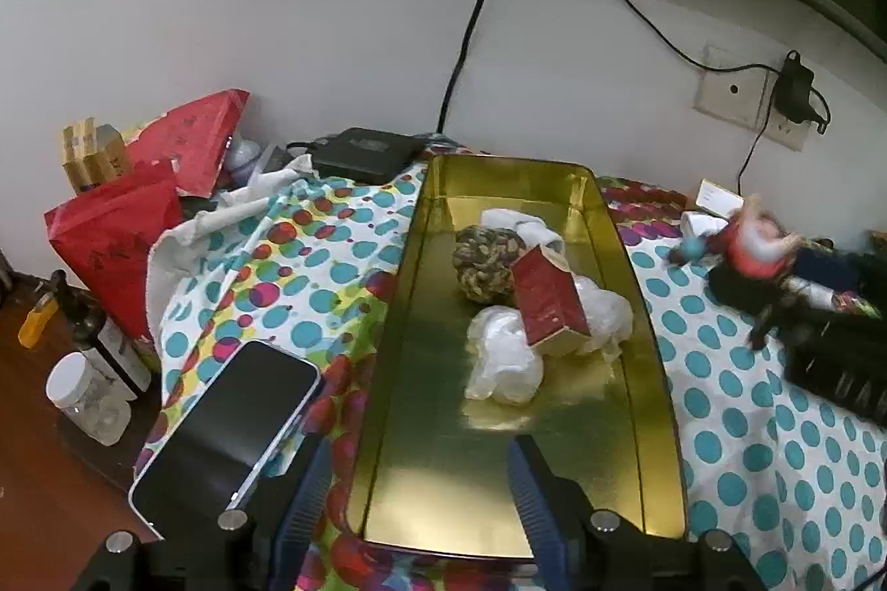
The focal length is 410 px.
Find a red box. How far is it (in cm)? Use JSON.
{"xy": [547, 300], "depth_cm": 22.6}
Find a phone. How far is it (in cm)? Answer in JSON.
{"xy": [228, 425], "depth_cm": 23.5}
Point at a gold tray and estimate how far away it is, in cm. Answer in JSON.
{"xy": [655, 405], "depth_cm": 19.6}
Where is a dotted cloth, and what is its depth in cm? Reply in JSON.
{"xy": [754, 438], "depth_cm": 21.0}
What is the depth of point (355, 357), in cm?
26.6
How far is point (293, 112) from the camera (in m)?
0.496
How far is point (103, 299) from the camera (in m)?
0.359
